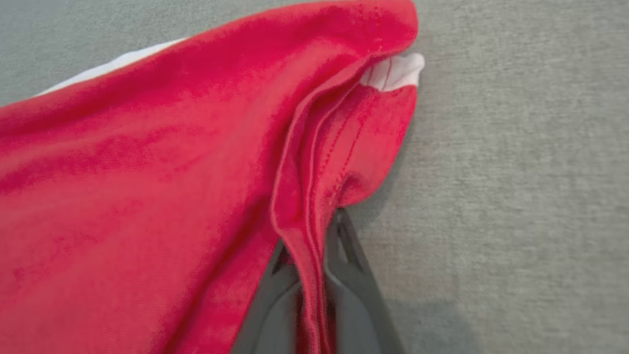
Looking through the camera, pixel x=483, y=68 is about 134 millimetres away.
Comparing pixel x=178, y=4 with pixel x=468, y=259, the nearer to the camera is pixel x=468, y=259.
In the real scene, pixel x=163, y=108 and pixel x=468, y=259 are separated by 125 millimetres, point to point.
